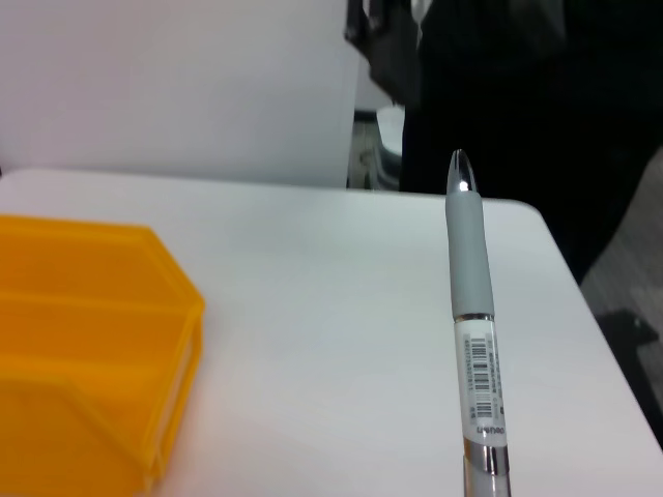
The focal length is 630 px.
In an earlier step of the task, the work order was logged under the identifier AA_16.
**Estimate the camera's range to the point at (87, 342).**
44.1 cm.

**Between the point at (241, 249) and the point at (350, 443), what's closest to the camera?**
The point at (350, 443).

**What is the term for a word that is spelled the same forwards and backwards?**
Such a word is called a palindrome.

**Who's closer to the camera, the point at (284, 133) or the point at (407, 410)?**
The point at (407, 410).

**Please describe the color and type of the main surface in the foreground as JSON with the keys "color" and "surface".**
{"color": "white", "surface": "tabletop"}

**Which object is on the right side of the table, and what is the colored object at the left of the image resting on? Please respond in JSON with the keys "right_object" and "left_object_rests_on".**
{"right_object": "pen", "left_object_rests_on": "table"}

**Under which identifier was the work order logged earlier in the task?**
AA_16

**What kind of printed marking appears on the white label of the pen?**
A black barcode

